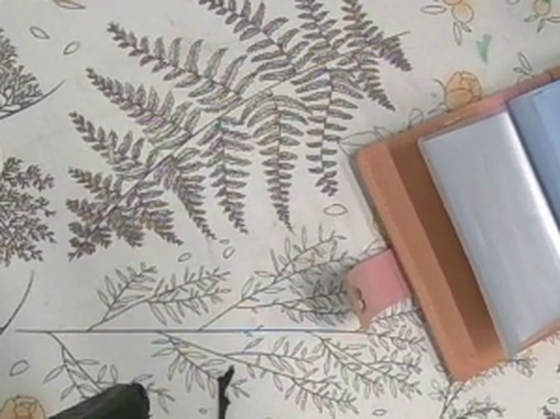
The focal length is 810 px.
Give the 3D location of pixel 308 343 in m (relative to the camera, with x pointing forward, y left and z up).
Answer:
(0.319, -0.012, -0.053)

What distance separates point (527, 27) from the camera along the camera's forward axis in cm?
35.6

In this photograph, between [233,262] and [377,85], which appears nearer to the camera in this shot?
[233,262]

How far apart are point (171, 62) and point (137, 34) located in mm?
16

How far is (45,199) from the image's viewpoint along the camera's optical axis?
31.1 cm

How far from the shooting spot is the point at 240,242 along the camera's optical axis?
12.63 inches

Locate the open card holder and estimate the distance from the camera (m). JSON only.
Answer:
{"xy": [553, 201], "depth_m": 0.337}

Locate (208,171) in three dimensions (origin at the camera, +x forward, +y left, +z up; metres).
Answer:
(0.323, 0.026, 0.014)

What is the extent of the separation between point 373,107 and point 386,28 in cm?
3.4

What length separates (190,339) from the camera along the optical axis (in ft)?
1.023

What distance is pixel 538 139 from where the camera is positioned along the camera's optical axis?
33.9 cm

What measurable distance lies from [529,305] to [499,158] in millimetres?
63

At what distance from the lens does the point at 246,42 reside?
0.333m

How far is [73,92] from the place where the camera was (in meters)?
0.319

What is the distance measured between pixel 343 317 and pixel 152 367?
0.251 feet

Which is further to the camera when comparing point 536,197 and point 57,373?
point 536,197

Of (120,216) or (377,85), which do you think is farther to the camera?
(377,85)

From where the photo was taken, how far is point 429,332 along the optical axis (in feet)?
1.079
